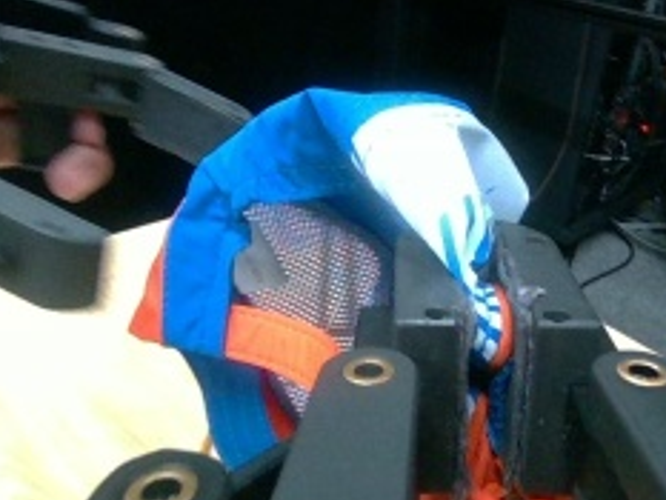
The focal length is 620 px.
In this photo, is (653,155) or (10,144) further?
(653,155)

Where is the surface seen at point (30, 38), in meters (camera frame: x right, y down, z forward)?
(-0.095, -0.067, 0.209)

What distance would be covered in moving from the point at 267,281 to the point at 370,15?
1.562m

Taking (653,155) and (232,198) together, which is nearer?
(232,198)

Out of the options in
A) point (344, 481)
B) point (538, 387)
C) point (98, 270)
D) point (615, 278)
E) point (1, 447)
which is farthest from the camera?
point (615, 278)

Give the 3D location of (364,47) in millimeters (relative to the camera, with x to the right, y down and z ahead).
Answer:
(85, -521, 1591)

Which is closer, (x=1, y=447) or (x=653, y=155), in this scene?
(x=1, y=447)

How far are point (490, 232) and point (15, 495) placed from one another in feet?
1.366

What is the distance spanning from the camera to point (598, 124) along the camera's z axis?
183.9 centimetres

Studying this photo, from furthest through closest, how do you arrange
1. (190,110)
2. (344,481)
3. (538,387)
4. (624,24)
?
(624,24) → (190,110) → (538,387) → (344,481)

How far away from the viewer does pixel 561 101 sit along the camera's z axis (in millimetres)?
1462

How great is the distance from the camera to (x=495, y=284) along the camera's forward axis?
9.2cm

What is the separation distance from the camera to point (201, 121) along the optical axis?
21.3 cm

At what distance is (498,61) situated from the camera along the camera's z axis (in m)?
1.517

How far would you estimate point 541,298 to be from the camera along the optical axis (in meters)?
0.079

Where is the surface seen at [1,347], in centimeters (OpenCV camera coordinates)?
(-26.6, 7.9, 53.7)

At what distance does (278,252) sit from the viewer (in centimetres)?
11.8

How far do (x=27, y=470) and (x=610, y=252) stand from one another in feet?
6.000

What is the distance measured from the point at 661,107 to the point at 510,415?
2.163m

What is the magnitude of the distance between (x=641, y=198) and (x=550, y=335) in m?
2.243

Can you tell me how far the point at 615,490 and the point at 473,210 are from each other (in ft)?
0.154

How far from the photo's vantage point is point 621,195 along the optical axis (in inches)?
77.41

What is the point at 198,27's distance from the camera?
1.349 meters
